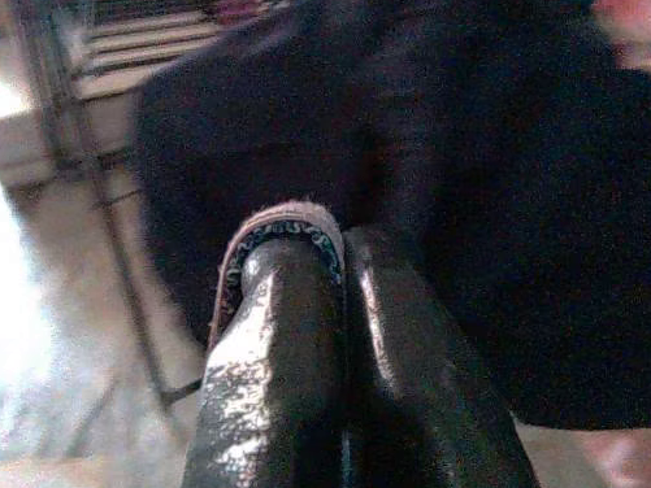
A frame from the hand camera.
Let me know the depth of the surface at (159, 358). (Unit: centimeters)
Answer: I'd estimate 90.9 centimeters.
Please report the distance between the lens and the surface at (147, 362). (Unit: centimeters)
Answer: It's about 78.8 centimeters away.
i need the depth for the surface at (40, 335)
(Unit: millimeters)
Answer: 918 millimeters or so.
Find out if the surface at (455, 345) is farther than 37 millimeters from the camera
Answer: yes
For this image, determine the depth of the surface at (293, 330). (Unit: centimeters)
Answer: Looks like 6.2 centimeters.
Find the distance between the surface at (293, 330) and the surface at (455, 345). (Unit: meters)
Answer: It's about 0.019 meters.
